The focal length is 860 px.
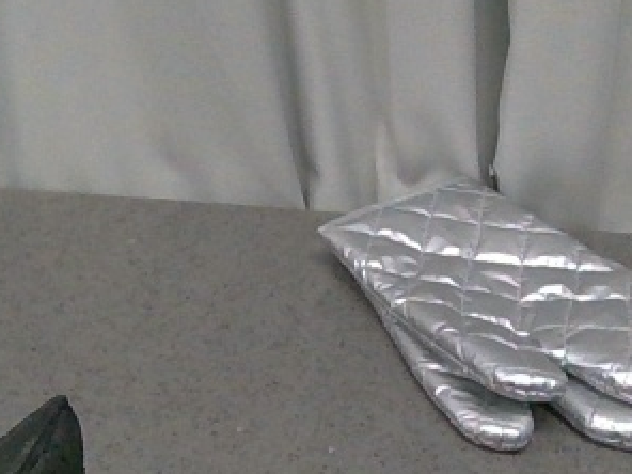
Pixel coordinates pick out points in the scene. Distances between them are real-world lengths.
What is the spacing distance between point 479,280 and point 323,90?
7.83 inches

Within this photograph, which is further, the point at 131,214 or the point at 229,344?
the point at 131,214

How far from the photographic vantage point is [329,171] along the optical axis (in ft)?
2.289

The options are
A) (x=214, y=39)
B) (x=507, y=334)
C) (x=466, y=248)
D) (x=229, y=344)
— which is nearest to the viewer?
(x=507, y=334)

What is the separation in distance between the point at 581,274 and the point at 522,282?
0.040 meters

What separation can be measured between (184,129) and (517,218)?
0.893ft

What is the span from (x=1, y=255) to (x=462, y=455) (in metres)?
0.379

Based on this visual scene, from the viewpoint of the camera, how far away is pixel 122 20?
649 mm

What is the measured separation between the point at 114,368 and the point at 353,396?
5.98 inches

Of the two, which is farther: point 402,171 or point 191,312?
point 402,171

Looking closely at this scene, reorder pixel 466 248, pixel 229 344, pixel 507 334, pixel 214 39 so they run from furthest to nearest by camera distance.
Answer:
pixel 214 39
pixel 466 248
pixel 229 344
pixel 507 334

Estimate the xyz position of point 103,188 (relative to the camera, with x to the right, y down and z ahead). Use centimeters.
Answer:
(-18.0, -4.0, 73.1)

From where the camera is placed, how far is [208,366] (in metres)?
0.543

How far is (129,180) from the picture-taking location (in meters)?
0.724

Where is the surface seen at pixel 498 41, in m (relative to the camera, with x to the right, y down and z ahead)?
(0.135, -0.144, 0.627)

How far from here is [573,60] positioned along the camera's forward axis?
0.602 m

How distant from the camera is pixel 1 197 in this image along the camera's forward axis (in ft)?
2.370

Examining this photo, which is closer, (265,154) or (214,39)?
(214,39)

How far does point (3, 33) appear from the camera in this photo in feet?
2.192

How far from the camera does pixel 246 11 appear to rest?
0.632 meters

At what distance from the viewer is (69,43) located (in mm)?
665

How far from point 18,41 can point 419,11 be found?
310mm

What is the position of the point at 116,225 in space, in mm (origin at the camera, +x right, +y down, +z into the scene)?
(-159, -9, 687)
